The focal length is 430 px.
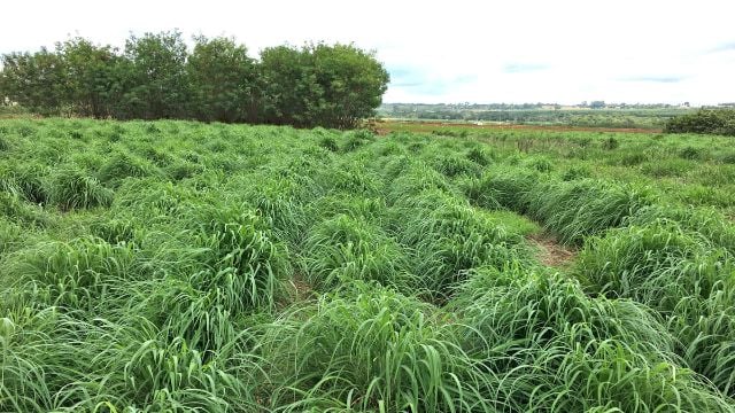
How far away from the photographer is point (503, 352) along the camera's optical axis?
255cm

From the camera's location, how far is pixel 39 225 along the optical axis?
5.16m

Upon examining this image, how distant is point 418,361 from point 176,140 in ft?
39.2

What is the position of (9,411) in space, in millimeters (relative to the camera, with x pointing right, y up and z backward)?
(-1704, -977, -2035)

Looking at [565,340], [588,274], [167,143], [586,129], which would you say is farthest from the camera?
[586,129]

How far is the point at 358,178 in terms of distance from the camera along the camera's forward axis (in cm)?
739

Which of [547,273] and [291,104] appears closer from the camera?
[547,273]

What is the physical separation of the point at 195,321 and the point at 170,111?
118 ft

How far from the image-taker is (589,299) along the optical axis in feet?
9.34

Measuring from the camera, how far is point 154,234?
4195 mm

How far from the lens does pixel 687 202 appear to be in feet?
23.9

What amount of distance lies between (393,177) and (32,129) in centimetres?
1253

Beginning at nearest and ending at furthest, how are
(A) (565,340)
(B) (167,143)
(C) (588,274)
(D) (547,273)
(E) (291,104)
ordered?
1. (A) (565,340)
2. (D) (547,273)
3. (C) (588,274)
4. (B) (167,143)
5. (E) (291,104)

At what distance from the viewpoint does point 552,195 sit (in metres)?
6.88

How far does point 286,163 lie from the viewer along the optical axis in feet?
27.8

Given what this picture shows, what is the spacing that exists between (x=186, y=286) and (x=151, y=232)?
1490 mm

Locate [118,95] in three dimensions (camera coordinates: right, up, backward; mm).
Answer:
(-19262, 8586, -33094)

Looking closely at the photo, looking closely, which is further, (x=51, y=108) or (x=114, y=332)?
(x=51, y=108)

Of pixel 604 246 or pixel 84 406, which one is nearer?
pixel 84 406

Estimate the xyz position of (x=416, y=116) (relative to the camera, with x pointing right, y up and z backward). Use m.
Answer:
(8.95, 16.54, -78.38)

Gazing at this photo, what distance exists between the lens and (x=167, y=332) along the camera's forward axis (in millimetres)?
2578

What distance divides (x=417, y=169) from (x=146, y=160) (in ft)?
18.3

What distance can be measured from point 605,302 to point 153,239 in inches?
153
